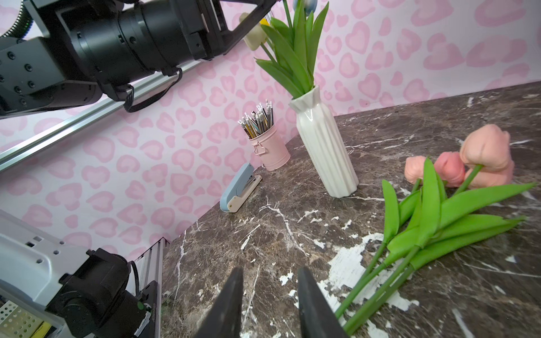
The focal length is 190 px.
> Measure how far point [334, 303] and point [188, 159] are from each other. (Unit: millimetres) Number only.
588
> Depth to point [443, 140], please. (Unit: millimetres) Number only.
325
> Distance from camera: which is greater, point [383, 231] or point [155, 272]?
point [155, 272]
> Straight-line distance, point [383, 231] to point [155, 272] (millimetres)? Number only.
527
